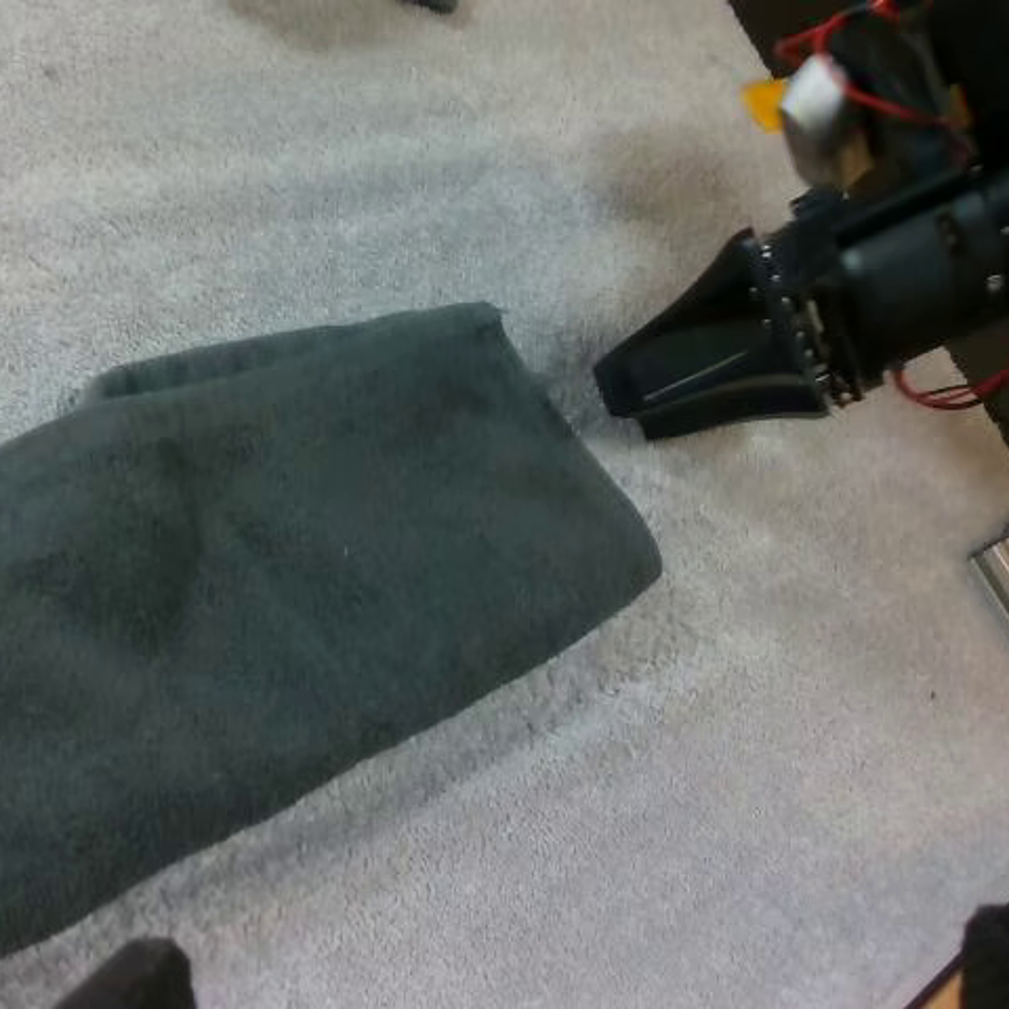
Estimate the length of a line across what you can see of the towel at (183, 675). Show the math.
Actual span ~ 13.1 cm
Edge pixels: (44, 424), (263, 817)
Span in the image = sqrt((263 - 44)**2 + (817 - 424)**2) = 450 px
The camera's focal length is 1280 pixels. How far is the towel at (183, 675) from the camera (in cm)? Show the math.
Depth = focal length * actual span / span in the image = 1280 * 13.1 / 450 = 37.3 cm
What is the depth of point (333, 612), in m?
0.40
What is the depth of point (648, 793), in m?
0.44
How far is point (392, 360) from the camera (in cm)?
45.1
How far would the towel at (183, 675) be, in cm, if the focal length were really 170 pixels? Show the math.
Depth = focal length * actual span / span in the image = 170 * 13.1 / 450 = 4.9 cm
